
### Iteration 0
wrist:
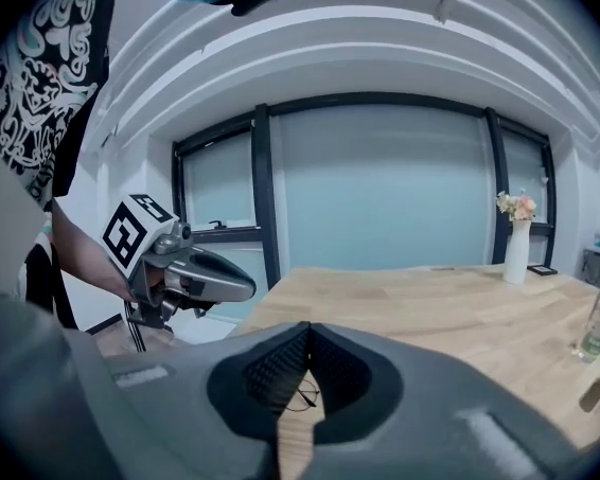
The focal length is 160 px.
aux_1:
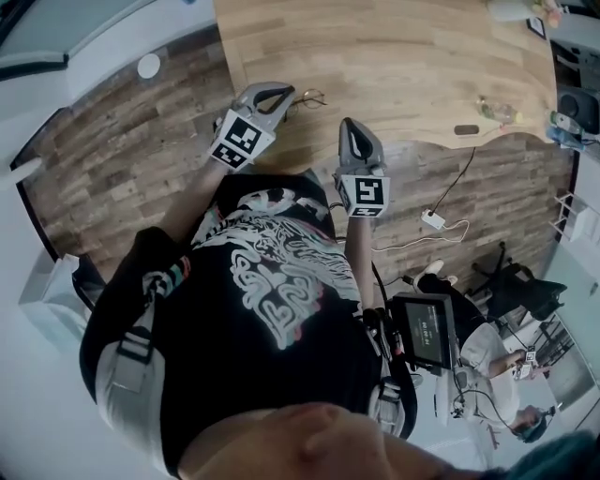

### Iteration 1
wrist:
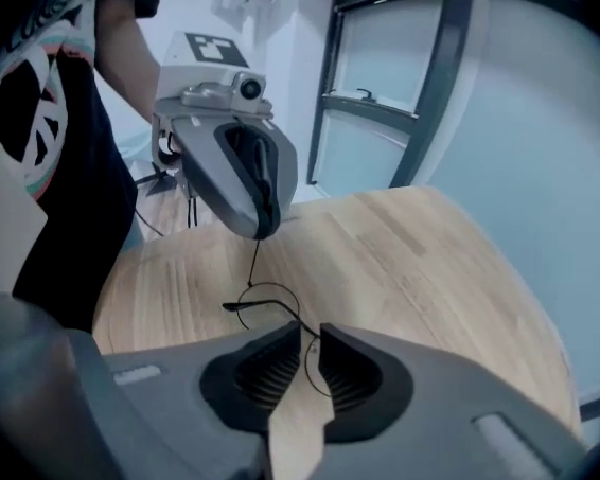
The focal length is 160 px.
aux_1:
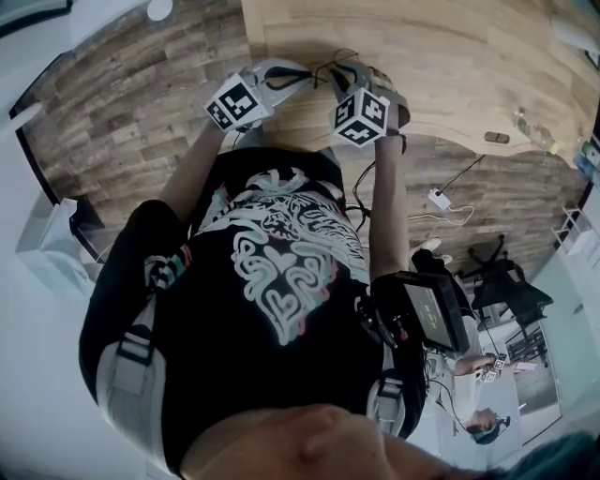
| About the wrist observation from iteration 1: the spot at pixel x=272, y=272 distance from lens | 16.4 cm |
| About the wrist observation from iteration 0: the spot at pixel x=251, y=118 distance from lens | 103.5 cm |
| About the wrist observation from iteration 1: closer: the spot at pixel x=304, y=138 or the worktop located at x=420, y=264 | the worktop located at x=420, y=264 |
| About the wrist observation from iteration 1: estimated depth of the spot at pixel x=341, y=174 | 133.6 cm |
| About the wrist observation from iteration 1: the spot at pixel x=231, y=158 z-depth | 9.0 cm |
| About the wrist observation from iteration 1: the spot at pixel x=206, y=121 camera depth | 9.2 cm |
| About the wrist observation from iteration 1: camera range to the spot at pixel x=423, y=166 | 69.4 cm |
